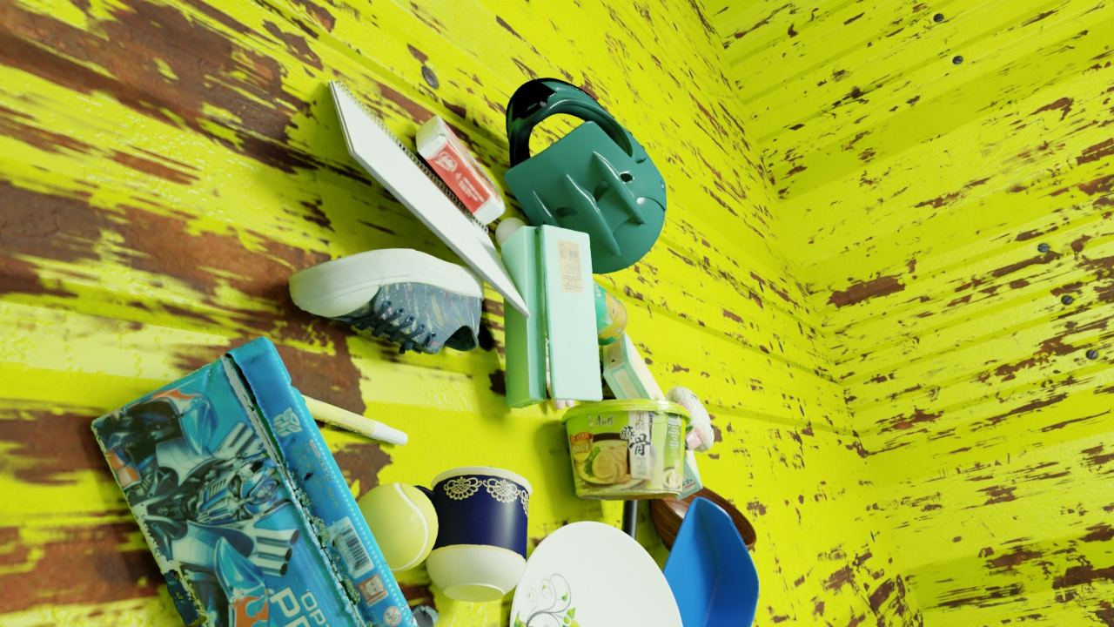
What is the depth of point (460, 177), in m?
0.860
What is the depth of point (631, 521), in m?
0.975
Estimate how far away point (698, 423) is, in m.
0.968
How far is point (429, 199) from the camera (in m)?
0.774
